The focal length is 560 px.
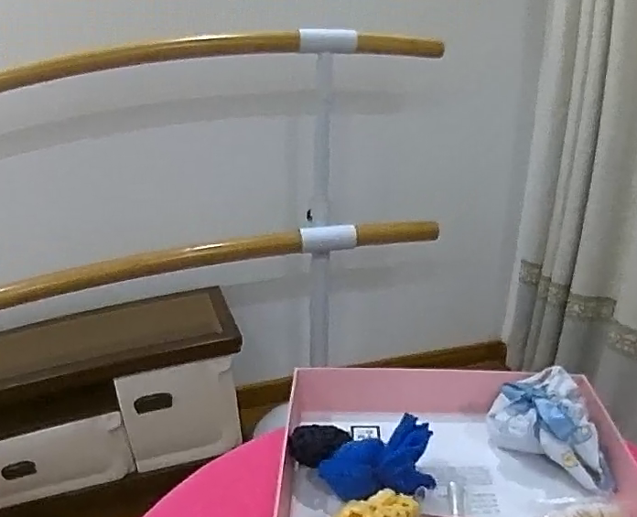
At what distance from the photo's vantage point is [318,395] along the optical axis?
644 millimetres

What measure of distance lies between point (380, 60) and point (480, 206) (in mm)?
620

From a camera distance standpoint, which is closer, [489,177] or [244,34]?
[244,34]

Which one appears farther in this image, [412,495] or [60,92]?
[60,92]

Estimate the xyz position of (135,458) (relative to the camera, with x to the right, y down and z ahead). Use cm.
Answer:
(-56.3, 57.1, 161.1)

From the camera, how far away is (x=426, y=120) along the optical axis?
1754mm

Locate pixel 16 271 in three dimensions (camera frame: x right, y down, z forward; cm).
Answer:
(-88.9, -1.9, 155.5)

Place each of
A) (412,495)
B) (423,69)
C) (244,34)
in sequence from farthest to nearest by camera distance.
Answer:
(423,69) > (244,34) > (412,495)

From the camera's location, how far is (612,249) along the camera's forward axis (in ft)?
4.924

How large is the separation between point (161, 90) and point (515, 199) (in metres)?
1.212

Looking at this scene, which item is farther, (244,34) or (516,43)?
(516,43)

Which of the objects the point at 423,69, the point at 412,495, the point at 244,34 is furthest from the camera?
the point at 423,69

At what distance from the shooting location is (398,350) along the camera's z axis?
2.064 m

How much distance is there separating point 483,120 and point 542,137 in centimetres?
19.8

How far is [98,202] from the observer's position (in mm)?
1569

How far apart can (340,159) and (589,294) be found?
0.831 meters

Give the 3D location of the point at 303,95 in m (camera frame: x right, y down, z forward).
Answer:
(-0.051, -0.472, 1.619)

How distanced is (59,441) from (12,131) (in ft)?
2.933

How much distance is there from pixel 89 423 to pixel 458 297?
1315mm

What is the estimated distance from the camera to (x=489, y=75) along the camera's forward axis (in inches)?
68.46

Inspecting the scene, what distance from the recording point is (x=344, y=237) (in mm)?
1492

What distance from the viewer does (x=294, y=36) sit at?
4.346 feet

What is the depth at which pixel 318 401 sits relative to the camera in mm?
646
